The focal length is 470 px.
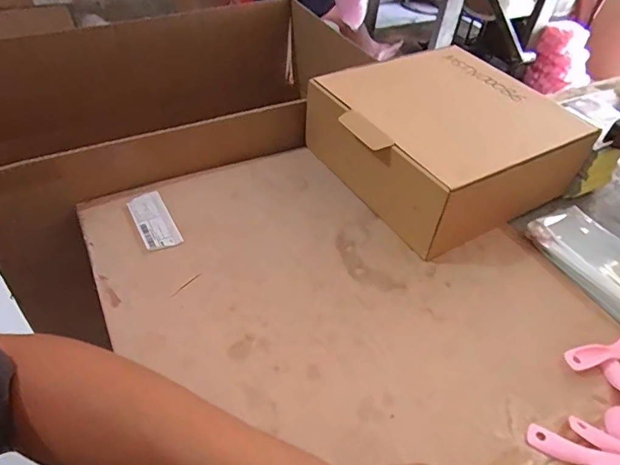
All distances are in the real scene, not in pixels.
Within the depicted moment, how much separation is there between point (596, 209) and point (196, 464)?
0.593 m

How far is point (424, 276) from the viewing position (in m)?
0.511

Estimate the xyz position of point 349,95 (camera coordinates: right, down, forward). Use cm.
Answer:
(4.9, -16.8, 57.8)

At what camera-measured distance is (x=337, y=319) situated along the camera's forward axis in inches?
18.30

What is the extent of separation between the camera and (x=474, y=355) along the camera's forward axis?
1.449 feet

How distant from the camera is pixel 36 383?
326mm

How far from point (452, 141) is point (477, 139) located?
0.032 meters

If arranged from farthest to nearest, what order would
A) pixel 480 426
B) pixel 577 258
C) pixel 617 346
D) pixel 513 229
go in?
pixel 513 229 > pixel 577 258 > pixel 617 346 > pixel 480 426

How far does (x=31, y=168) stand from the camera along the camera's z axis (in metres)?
0.513

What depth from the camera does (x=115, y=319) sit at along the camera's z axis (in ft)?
1.462

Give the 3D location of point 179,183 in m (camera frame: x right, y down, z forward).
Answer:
(-0.165, -0.062, 0.594)

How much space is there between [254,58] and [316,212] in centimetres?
66.8

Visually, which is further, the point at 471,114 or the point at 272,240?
the point at 471,114

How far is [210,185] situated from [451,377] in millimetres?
359

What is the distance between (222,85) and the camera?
115.6 centimetres

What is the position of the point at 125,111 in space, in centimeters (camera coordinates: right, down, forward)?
(-41.8, -27.3, 106.0)

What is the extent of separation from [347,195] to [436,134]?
0.140 m

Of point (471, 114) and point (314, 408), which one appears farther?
point (471, 114)

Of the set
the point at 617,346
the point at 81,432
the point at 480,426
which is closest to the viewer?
the point at 81,432

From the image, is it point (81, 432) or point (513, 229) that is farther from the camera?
point (513, 229)

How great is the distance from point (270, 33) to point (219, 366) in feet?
2.703

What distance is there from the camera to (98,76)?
36.76 inches

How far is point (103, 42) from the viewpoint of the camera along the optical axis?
848 millimetres
